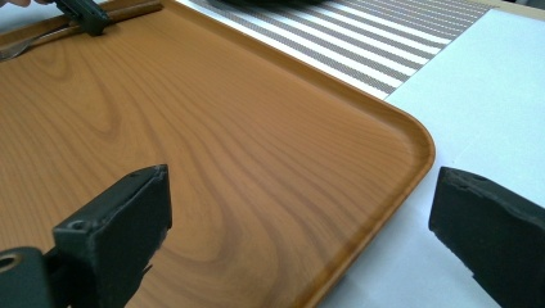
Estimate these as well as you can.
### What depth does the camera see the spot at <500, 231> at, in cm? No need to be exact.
The camera sees the spot at <500, 231> at a depth of 7 cm.

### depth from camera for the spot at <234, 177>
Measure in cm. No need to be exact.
The spot at <234, 177> sits 16 cm from the camera.

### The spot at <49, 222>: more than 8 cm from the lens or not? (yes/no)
yes

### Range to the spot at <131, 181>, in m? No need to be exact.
From the lens, the spot at <131, 181> is about 0.07 m away.

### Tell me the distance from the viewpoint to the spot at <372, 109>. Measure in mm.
The camera is separated from the spot at <372, 109> by 194 mm.

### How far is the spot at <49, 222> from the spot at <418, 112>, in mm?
The direct distance between the spot at <49, 222> and the spot at <418, 112> works out to 243 mm.

